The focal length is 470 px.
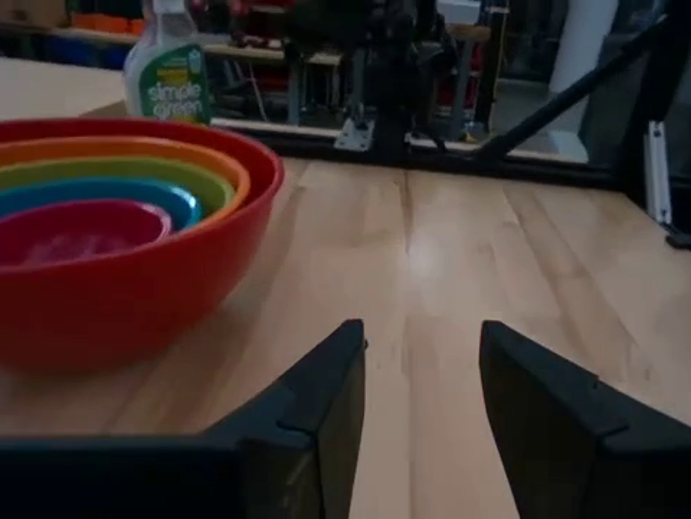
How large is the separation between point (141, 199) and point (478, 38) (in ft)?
7.557

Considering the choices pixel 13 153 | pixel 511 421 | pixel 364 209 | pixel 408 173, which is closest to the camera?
pixel 511 421

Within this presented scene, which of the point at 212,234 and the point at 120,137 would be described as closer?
the point at 212,234

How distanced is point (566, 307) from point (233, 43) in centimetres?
252.4

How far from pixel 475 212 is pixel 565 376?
0.510 metres

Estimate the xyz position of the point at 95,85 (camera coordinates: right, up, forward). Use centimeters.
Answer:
(-44.5, 31.1, 88.0)

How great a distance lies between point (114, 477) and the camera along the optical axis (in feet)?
0.121

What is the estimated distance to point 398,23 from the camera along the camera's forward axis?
22.82 inches

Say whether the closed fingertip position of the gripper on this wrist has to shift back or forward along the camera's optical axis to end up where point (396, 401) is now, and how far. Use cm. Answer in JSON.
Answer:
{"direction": "forward", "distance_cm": 19.3}

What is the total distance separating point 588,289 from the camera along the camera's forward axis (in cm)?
41.5

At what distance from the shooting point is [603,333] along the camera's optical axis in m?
0.359

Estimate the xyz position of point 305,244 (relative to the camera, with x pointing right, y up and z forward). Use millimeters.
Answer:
(-39, 15, 478)

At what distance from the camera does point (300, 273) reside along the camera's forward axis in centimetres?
43.3

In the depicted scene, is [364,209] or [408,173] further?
[408,173]

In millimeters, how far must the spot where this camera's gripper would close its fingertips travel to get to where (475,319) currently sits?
282

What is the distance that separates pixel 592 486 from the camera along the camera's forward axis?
0.058 meters

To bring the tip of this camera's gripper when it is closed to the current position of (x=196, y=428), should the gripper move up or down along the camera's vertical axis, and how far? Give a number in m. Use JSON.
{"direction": "down", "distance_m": 0.077}

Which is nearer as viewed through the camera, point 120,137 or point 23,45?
point 120,137

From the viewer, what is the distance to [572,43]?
4253mm

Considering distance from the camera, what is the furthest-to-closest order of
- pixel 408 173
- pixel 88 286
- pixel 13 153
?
1. pixel 408 173
2. pixel 13 153
3. pixel 88 286

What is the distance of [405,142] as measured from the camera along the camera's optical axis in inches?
27.04

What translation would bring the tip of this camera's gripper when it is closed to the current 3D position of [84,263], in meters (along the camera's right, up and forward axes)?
(-0.138, 0.018, 0.114)

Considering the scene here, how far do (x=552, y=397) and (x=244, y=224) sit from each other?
23.2 centimetres

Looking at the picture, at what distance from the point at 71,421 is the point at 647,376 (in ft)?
1.229

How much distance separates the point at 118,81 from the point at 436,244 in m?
0.762

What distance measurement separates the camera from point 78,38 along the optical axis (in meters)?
2.569

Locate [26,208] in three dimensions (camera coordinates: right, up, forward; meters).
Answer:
(-0.229, 0.037, 0.358)
